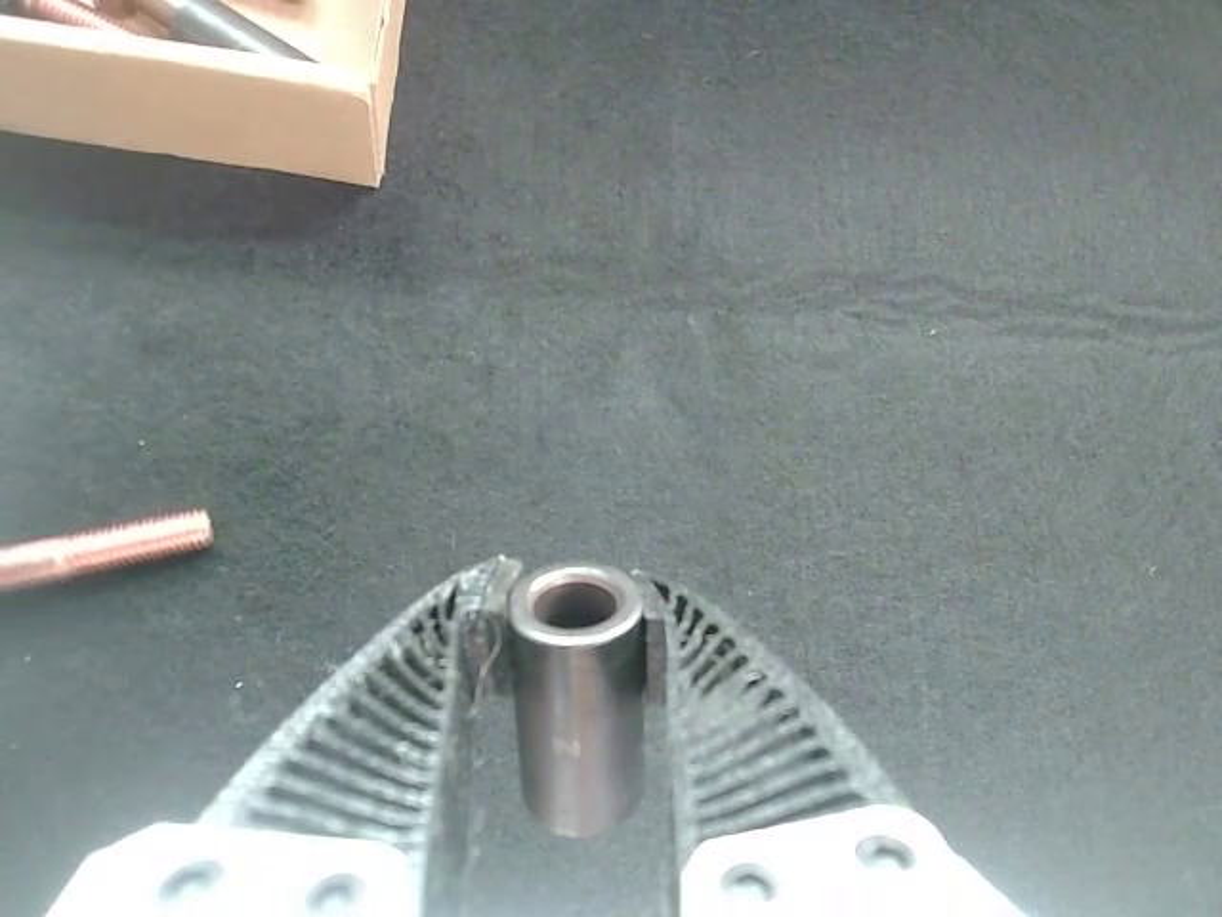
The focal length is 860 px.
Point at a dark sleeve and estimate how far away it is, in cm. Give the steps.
Position in the image: (571, 717)
Edges: (575, 566), (575, 837)
Size in pixels = 837 - 566 = 271 px
Real size ≈ 4.0 cm
Distance from the camera = focal length × real size / size in pixels = 860 × 4.0 / 271 = 12.7 cm
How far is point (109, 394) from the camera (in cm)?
21.7
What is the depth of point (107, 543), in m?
0.21
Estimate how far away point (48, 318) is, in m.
0.22
